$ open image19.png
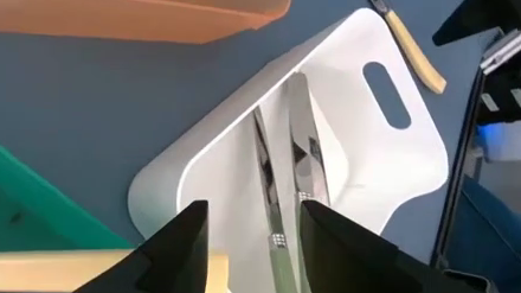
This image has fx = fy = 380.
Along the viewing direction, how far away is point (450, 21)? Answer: approximately 36.8 centimetres
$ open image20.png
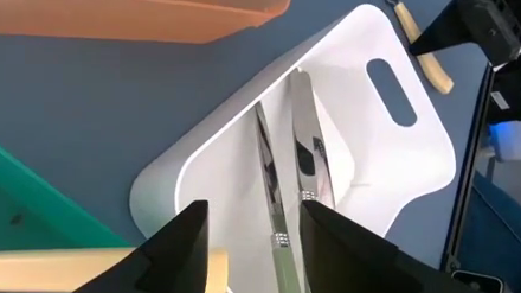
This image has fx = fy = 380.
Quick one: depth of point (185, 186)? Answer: approximately 23.8 centimetres
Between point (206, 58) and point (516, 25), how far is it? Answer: approximately 25.6 centimetres
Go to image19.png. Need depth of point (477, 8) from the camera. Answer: approximately 34.8 centimetres
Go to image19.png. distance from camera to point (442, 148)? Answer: approximately 28.9 centimetres
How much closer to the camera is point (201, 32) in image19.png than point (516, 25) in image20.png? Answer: 10.0 centimetres
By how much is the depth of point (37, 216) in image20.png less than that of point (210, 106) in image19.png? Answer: 8.0 centimetres
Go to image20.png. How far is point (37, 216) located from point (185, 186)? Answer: approximately 8.6 centimetres
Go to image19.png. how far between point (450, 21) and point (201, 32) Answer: approximately 25.2 centimetres
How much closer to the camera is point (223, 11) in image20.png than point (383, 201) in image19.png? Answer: 10.3 centimetres
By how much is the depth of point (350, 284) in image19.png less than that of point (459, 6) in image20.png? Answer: 23.8 centimetres
